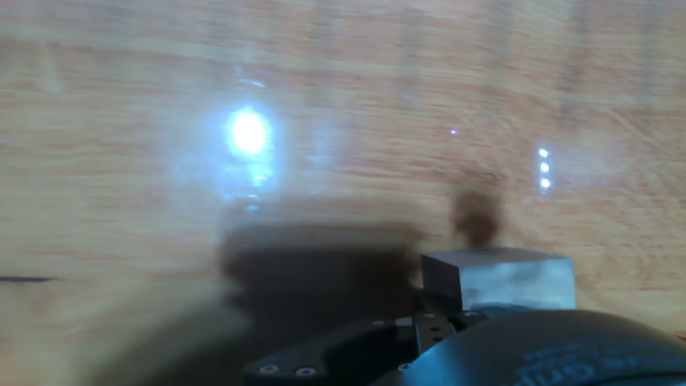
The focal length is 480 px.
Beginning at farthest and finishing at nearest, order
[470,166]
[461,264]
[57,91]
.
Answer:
[470,166], [57,91], [461,264]

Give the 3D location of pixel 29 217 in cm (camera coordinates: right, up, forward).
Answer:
(-13.9, -1.0, 21.1)

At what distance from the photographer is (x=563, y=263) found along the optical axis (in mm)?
175

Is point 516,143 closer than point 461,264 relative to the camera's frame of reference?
No

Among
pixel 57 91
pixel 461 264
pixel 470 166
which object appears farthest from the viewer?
pixel 470 166

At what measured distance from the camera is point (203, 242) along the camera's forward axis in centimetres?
22.4

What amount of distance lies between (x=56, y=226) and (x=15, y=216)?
0.017 m

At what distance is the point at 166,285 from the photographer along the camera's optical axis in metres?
0.221

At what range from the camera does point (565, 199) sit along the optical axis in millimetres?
259

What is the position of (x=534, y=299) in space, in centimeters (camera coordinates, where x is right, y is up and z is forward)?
(6.6, -3.7, 17.3)

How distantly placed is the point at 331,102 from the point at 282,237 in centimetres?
6.9

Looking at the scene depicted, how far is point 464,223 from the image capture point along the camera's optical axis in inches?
9.77

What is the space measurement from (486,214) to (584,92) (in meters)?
0.086

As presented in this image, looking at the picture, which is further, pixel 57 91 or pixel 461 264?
pixel 57 91

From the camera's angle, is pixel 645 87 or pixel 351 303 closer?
pixel 351 303

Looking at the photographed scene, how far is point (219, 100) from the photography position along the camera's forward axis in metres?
0.225

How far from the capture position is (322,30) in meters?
0.234

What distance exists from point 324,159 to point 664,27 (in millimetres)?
205

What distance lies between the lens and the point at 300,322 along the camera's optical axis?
0.764 feet

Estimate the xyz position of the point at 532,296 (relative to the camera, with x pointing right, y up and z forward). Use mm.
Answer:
(65, -36, 173)

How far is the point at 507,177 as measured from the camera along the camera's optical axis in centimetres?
25.2

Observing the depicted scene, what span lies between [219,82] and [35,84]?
0.253ft
